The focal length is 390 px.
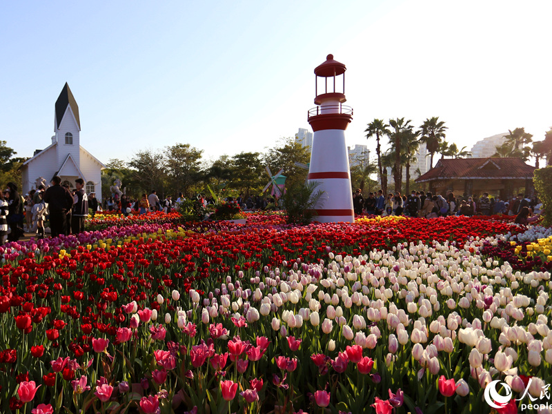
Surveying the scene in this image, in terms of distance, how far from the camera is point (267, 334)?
9.27 ft

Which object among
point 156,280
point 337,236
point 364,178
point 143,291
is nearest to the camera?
point 143,291

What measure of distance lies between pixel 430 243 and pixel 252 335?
6461 mm

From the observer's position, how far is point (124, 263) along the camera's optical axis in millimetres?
4831

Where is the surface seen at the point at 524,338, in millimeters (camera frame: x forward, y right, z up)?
(2288, 1442, -764)

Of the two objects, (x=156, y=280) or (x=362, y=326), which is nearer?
(x=362, y=326)

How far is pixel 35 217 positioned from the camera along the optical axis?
14.4m

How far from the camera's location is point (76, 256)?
4.69 metres

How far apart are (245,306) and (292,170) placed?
154 feet

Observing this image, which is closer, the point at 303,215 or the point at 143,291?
the point at 143,291

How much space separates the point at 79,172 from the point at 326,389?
40361 mm

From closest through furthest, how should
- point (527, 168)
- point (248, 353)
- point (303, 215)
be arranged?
1. point (248, 353)
2. point (303, 215)
3. point (527, 168)

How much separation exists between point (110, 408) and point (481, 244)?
23.7 ft

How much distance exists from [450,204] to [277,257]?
58.9 ft

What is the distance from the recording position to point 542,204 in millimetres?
12725

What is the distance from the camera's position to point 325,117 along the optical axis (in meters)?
16.1

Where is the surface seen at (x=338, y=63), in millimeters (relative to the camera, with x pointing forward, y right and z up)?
(16790, 2674, 6132)

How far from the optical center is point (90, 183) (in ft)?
127

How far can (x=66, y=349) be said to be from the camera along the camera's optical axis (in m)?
2.79

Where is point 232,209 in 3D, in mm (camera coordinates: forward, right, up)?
(15173, -1674, -94)

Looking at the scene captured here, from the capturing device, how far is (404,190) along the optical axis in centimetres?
6688

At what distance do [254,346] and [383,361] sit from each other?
0.80 metres

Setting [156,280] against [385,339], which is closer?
[385,339]
